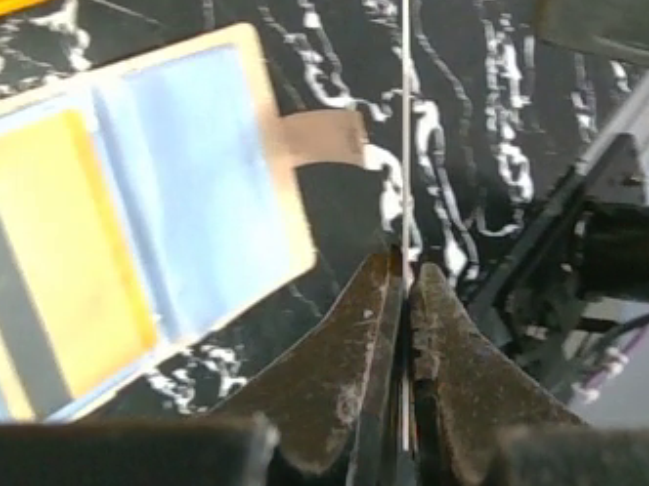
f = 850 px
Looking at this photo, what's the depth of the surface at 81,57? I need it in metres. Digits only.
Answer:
0.280
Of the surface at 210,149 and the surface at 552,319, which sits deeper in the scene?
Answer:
surface at 552,319
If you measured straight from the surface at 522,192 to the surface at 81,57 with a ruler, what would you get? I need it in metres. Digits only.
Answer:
0.291
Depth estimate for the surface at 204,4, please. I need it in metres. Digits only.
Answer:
0.312
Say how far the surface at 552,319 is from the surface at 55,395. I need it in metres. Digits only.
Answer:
0.318
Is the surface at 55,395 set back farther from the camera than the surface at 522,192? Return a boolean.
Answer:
false
